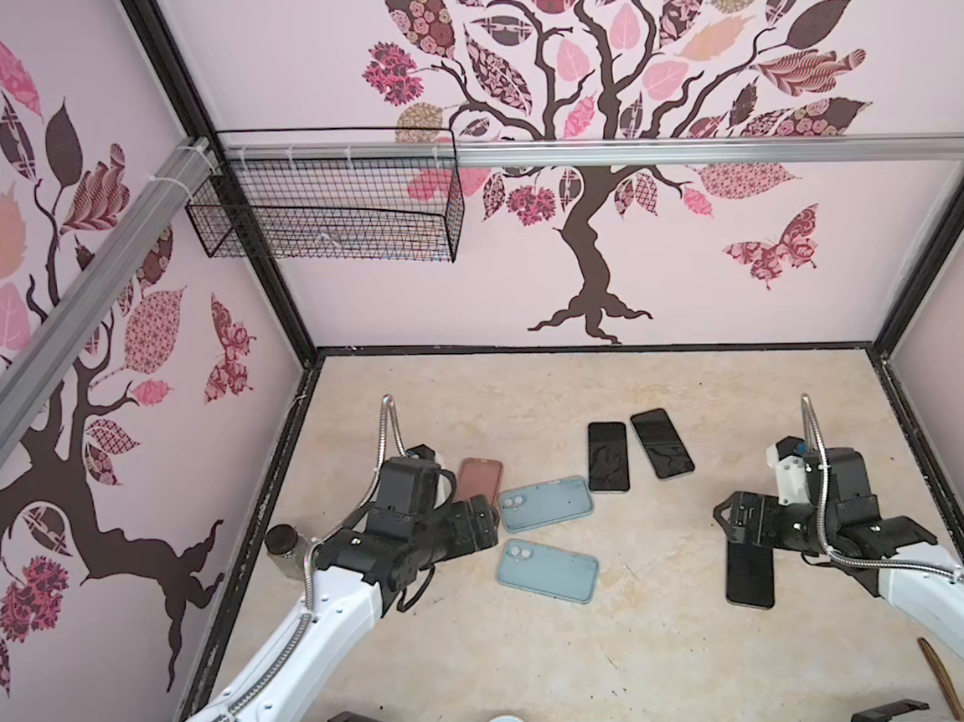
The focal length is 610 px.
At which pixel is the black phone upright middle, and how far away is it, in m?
(606, 442), 1.092 m
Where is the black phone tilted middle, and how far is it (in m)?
(659, 437), 1.083 m
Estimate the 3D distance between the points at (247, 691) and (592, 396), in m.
0.804
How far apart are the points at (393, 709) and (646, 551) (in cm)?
41.9
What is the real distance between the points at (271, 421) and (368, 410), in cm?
17.7
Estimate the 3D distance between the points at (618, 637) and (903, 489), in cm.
55.6
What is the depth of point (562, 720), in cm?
80.3
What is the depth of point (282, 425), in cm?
117.7
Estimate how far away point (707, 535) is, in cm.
97.7
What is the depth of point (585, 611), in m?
0.892
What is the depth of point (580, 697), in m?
0.819
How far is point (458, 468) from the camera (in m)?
1.052
